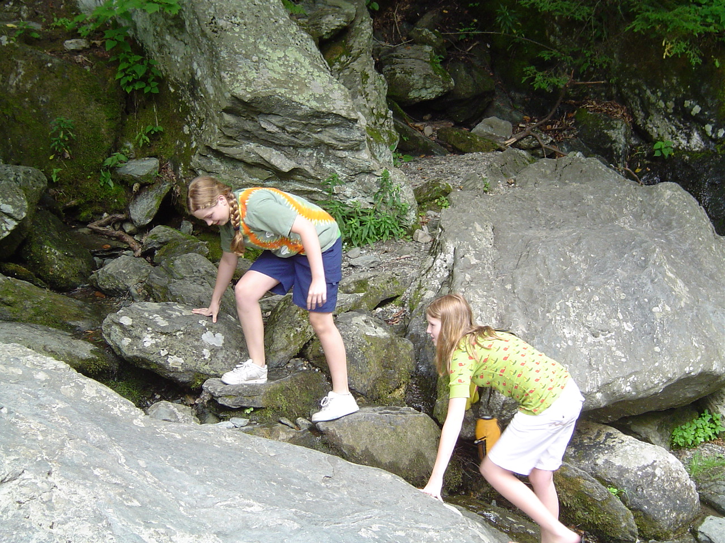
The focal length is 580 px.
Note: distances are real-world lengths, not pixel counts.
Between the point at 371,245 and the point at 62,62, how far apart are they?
4054mm

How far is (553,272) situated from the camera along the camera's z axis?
436 centimetres

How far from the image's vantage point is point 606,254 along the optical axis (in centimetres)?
446

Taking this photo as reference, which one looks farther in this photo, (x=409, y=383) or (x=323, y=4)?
(x=323, y=4)

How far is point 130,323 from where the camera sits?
3.97m

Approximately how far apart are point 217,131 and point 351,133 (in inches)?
54.2

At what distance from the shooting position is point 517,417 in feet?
9.64

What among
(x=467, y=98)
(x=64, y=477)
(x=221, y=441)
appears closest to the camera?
(x=64, y=477)

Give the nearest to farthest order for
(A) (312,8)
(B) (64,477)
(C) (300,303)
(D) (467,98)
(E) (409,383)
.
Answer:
(B) (64,477), (C) (300,303), (E) (409,383), (A) (312,8), (D) (467,98)

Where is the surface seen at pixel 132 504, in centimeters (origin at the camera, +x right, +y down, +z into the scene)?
(-83, 84, 206)

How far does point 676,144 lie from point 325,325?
639 centimetres

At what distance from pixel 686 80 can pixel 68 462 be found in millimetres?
8227

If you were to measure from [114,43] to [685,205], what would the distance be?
19.7ft

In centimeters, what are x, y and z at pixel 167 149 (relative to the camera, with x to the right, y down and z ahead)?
(-216, -135, 639)

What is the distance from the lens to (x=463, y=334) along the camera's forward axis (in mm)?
3018

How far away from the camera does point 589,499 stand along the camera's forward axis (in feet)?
11.2

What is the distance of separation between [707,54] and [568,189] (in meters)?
3.41

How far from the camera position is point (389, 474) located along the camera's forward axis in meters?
2.96

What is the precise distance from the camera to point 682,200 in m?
5.12

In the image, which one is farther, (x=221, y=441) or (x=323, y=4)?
(x=323, y=4)

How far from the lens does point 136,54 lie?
6438mm

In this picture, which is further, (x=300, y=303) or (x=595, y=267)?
(x=595, y=267)

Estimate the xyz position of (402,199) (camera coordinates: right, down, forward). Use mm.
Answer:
(441, -798, 6367)
